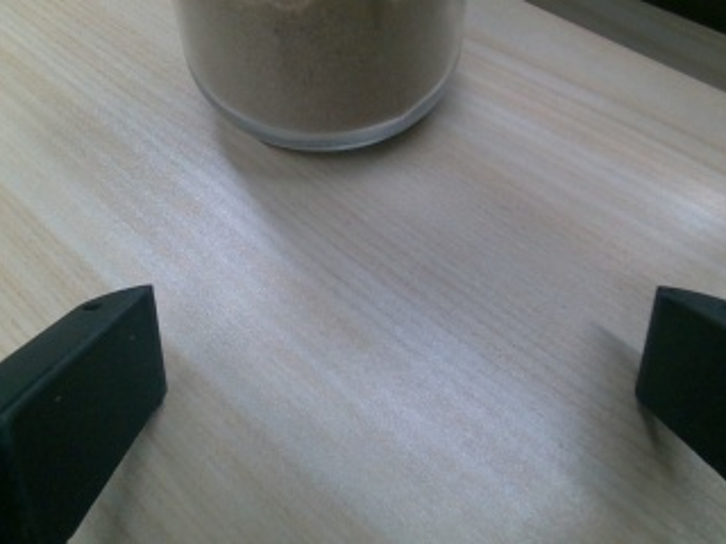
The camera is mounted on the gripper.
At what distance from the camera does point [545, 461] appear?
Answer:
Its depth is about 103 millimeters.
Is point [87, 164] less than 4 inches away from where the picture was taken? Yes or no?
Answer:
no
